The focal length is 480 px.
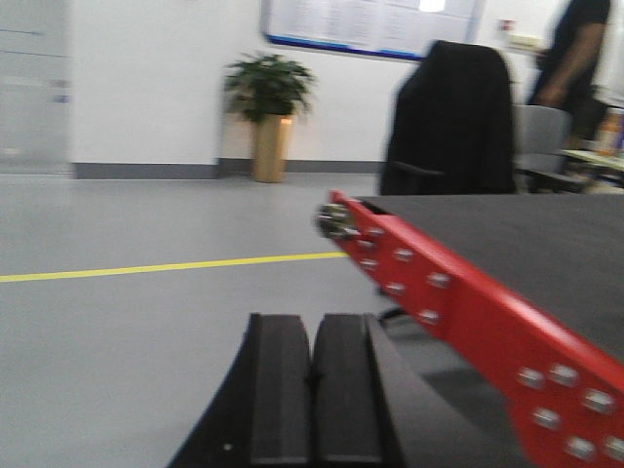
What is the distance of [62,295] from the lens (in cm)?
191.3

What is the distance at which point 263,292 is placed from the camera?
2091 millimetres

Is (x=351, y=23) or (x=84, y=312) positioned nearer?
(x=84, y=312)

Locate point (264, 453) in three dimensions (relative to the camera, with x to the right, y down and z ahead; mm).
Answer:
(-8, 38, 77)

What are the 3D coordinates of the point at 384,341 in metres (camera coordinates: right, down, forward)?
(0.016, 0.028, 0.110)

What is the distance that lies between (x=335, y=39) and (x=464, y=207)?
9.805ft

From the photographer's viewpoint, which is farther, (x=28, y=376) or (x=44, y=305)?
(x=44, y=305)

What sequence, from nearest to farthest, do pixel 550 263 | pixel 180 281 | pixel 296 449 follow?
pixel 296 449
pixel 550 263
pixel 180 281

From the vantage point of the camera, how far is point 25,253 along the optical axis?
2233 mm

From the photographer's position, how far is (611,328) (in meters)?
0.505

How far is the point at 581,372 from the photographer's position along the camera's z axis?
0.424 metres

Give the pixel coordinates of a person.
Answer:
(570, 49)

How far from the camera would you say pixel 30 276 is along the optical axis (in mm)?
2035

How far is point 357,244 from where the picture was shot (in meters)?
0.811

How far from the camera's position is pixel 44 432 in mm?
1266

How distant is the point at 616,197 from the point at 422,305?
2.359 feet

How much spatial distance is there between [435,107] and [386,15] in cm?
195.2

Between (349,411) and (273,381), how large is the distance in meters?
0.016
